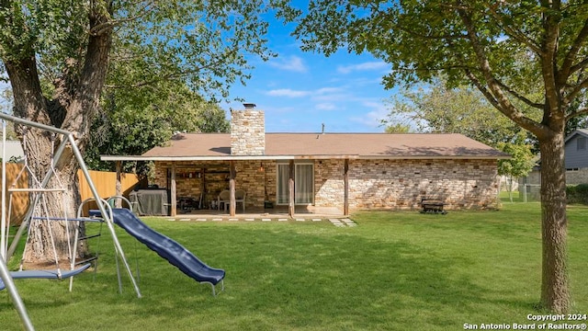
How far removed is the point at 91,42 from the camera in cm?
721

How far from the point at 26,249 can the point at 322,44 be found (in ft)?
19.8

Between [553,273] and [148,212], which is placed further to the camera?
[148,212]

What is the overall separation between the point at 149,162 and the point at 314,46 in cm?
1913

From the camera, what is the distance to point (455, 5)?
4.83 m

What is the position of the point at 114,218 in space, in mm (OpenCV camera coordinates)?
(-2600, 765, 5762)

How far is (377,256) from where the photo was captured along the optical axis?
7906 mm

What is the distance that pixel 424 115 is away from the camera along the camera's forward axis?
32.0m

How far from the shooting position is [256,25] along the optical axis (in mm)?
9312

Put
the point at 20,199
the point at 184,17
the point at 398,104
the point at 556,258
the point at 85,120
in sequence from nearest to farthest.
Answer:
the point at 556,258 → the point at 85,120 → the point at 184,17 → the point at 20,199 → the point at 398,104

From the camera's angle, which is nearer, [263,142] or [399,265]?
[399,265]

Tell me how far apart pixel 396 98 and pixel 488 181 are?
16296 mm

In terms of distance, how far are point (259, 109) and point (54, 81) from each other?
8.55 metres

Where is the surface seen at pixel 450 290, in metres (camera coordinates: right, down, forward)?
(2.26, 1.80, 5.74)

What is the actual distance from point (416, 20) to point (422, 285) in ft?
12.6

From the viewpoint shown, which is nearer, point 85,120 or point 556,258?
point 556,258

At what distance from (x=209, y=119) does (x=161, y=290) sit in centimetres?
2951

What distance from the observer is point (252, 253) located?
8.30 metres

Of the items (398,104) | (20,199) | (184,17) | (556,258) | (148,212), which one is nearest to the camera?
(556,258)

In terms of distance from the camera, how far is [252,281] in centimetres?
621

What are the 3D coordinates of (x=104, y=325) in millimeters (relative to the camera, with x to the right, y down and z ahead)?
(-2117, 1779, 4441)

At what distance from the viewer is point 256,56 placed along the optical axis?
408 inches

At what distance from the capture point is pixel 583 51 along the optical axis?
244 inches
